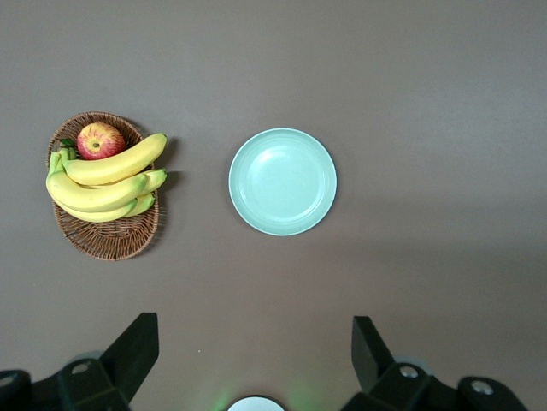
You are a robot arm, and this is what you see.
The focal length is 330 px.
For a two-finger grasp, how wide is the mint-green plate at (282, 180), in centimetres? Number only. 19.8
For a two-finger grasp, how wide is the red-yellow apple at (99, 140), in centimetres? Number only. 7.5
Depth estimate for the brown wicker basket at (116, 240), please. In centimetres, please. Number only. 65.9
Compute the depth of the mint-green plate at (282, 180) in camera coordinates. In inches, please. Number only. 24.9
